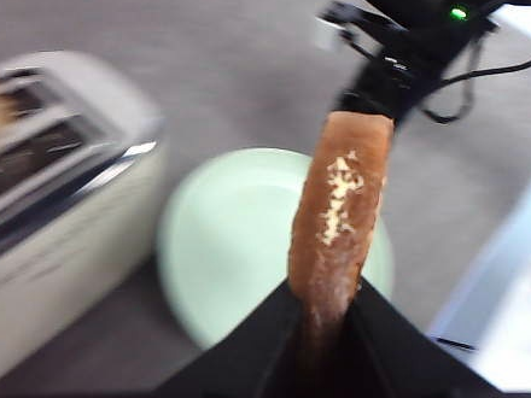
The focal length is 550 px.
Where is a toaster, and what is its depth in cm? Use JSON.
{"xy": [40, 227], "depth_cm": 37.9}
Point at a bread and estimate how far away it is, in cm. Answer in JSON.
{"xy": [334, 218], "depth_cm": 10.7}
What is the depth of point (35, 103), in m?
0.44
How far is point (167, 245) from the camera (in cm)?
53.2
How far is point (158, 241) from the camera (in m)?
0.58
